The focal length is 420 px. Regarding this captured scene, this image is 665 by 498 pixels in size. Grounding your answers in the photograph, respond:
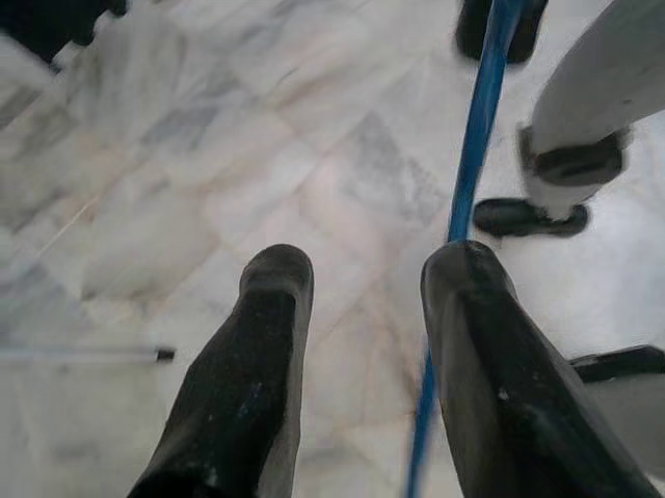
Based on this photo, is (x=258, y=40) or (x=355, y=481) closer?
(x=355, y=481)

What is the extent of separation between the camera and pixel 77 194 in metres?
0.946

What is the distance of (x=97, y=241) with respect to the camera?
3.007ft

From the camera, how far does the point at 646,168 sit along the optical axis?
2.365 ft

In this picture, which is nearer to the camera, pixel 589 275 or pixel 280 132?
pixel 589 275

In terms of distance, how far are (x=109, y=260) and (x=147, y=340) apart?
0.200 m

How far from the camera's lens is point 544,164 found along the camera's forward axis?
39.9 centimetres

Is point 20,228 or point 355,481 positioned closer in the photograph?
point 355,481

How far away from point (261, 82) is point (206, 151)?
0.641 ft

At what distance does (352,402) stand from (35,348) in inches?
27.91

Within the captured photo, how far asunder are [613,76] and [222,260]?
72.3 cm

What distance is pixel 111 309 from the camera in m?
0.884

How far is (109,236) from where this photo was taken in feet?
2.996

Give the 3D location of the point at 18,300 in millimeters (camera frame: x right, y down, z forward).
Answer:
(-721, 103, 930)

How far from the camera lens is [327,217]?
2.697ft

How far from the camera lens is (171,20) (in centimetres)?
98.6

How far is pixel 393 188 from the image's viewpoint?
31.75 inches

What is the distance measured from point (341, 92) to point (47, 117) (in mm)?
724

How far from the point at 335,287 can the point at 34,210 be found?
29.18 inches

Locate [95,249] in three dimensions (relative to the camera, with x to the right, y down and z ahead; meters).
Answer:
(-0.537, -0.011, 0.914)

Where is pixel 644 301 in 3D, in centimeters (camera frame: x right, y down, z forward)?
(49.6, 7.6, 67.9)
